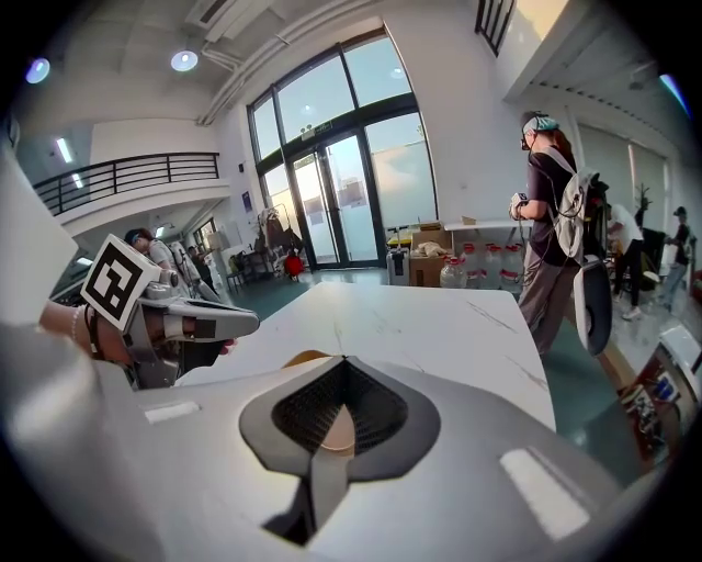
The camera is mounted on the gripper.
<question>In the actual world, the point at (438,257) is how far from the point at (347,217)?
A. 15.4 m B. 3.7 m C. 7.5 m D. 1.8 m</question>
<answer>D</answer>
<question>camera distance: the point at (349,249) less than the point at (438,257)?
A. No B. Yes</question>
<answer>A</answer>
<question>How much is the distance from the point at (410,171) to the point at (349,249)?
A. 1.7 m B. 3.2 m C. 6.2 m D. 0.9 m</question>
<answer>A</answer>
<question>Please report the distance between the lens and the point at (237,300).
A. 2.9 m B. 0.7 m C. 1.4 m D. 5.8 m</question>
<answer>A</answer>
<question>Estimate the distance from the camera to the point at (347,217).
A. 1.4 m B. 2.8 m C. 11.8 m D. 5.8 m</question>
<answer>B</answer>
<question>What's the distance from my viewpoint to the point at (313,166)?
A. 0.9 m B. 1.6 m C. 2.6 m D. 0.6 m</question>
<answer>C</answer>
